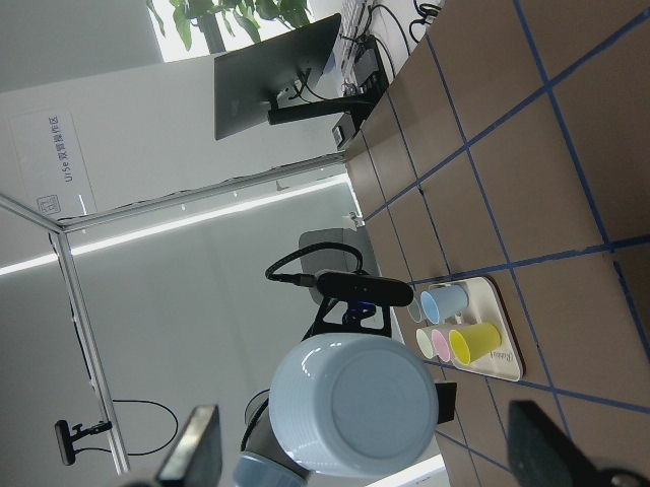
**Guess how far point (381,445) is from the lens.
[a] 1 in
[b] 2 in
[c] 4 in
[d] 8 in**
[d]

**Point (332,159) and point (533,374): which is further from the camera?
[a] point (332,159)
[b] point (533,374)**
[a]

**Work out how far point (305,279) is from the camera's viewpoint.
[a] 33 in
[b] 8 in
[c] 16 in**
[c]

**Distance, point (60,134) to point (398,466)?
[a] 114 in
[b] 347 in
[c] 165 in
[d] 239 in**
[a]

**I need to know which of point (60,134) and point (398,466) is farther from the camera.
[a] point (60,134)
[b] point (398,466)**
[a]

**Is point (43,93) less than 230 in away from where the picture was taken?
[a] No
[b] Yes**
[b]

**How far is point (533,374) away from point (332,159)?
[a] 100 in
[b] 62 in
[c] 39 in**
[c]

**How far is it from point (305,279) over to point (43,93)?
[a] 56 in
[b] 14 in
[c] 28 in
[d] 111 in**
[d]

